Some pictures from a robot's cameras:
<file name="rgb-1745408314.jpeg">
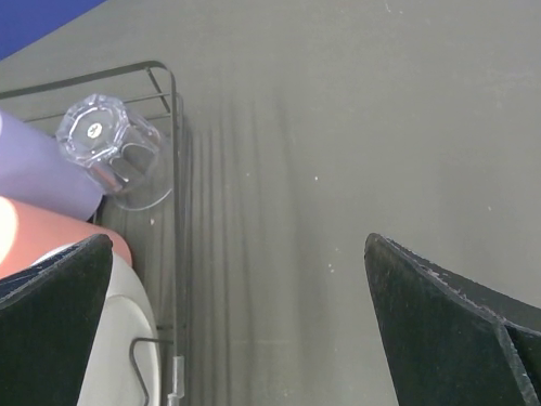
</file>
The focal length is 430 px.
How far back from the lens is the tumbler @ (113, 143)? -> approx. 330 millimetres
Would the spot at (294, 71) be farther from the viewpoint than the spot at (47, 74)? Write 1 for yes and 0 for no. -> 0
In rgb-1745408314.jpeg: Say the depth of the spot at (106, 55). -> approx. 523 millimetres
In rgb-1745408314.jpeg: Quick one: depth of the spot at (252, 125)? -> approx. 442 millimetres
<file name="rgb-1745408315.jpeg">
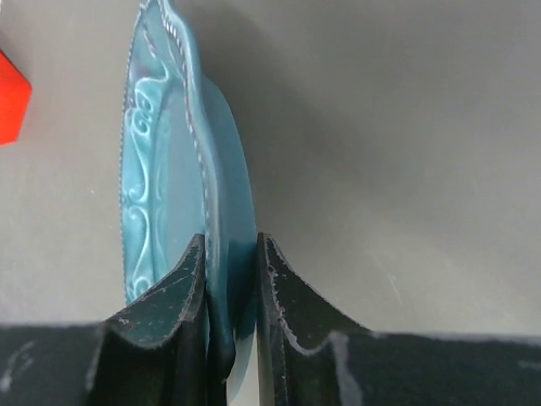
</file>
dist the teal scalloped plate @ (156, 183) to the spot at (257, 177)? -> approx. 60 millimetres
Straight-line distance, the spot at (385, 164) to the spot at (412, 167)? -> approx. 11 millimetres
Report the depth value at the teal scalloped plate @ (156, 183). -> approx. 237 millimetres
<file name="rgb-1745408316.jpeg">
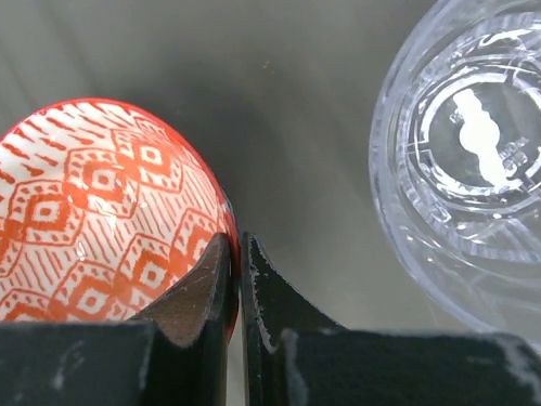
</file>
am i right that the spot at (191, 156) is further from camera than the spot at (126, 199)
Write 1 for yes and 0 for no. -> 0
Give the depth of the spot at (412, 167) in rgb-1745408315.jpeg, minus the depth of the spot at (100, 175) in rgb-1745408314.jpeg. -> -164 millimetres
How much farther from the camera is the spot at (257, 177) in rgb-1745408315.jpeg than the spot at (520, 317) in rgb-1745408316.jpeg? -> 44 millimetres
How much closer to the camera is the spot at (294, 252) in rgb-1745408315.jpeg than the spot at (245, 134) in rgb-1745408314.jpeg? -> 219 millimetres
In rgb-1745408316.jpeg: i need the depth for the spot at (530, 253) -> approx. 169 millimetres
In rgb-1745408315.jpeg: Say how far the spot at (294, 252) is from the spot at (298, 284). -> approx. 121 millimetres
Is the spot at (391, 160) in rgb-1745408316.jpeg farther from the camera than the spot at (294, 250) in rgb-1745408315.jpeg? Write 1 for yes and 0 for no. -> 0
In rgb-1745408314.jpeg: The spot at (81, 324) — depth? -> approx. 120 millimetres
